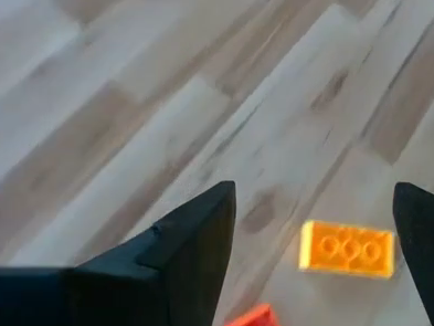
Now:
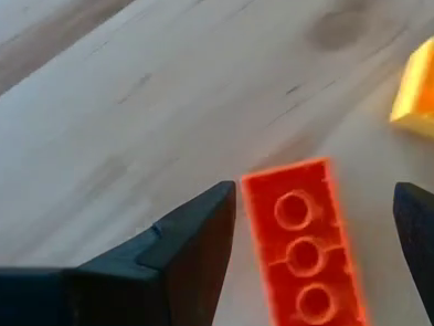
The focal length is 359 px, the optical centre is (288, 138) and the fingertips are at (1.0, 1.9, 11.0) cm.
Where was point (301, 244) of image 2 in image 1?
out of view
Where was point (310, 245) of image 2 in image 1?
out of view
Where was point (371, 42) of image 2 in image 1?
[279, 219]
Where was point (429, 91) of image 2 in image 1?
[315, 252]
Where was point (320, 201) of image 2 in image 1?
out of view
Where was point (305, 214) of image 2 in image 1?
out of view
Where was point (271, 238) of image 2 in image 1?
out of view
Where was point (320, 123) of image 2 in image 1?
[260, 278]
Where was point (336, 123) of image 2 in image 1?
[269, 274]
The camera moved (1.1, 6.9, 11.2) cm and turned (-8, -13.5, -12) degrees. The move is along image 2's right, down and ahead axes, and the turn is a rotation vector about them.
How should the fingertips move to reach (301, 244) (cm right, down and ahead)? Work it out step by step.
Match in image 1: out of view, so can't triangulate
Depth by eye: about 12.4 cm
Right of the camera = (x - centre x) * depth / focal length = (301 - 288) * 12.4 / 359 = 0.4 cm
Down from the camera = (y - centre y) * depth / focal length = (244 - 138) * 12.4 / 359 = 3.7 cm
Offset = (right, down, depth) - fingertips = (0.4, 3.7, 12.4) - (1.0, 1.9, 11.0) = (-0.6, 1.8, 1.4) cm
Between the fingers? no
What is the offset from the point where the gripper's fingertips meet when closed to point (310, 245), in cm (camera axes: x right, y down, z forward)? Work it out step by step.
Match in image 1: out of view, so can't triangulate
Depth by eye: about 12.4 cm
Right of the camera = (x - centre x) * depth / focal length = (310 - 288) * 12.4 / 359 = 0.8 cm
Down from the camera = (y - centre y) * depth / focal length = (245 - 138) * 12.4 / 359 = 3.7 cm
Offset = (right, down, depth) - fingertips = (0.8, 3.7, 12.4) - (1.0, 1.9, 11.0) = (-0.2, 1.8, 1.4) cm
Between the fingers? no
